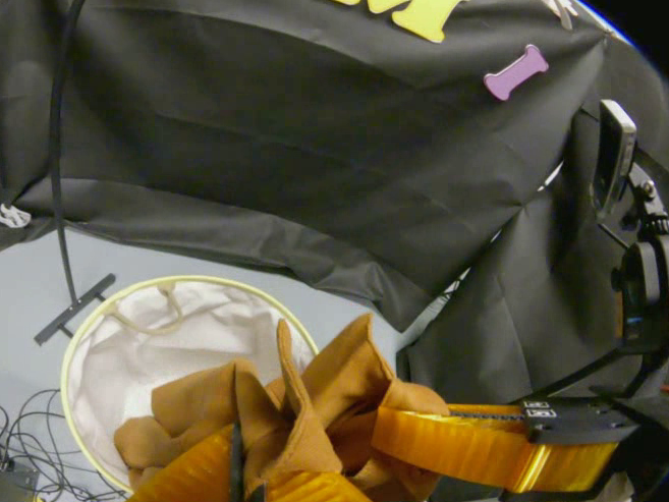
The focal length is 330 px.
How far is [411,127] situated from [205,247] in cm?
76.1

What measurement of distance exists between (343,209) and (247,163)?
329mm

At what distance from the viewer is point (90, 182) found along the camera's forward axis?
772 mm

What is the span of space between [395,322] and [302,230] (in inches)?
20.28

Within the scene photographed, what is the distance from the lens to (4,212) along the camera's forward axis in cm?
64.0

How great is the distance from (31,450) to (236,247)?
903 mm

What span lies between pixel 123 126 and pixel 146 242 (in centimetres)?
46.8

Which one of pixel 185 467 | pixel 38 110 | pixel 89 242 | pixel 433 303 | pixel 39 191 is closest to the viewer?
pixel 185 467

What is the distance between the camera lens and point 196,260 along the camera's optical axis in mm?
1035

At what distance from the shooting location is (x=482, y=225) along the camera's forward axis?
1.028 metres

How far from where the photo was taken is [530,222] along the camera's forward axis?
3.098 feet

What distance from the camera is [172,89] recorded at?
0.623m

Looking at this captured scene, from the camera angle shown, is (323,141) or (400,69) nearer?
(400,69)

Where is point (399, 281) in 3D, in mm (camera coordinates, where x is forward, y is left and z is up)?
(1184, -240, -120)

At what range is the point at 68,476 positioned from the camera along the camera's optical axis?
12.88 inches

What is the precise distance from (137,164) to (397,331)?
3.563ft

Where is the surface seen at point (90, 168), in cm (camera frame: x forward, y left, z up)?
(73.1, 67.6, 30.0)

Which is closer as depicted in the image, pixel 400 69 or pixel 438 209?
pixel 400 69

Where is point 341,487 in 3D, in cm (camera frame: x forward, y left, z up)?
(7.8, -0.8, -8.2)

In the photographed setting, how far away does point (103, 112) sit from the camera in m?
0.614

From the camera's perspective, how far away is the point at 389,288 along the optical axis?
3.879ft

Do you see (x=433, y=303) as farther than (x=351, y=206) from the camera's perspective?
Yes

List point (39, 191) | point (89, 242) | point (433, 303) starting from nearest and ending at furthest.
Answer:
point (39, 191)
point (89, 242)
point (433, 303)
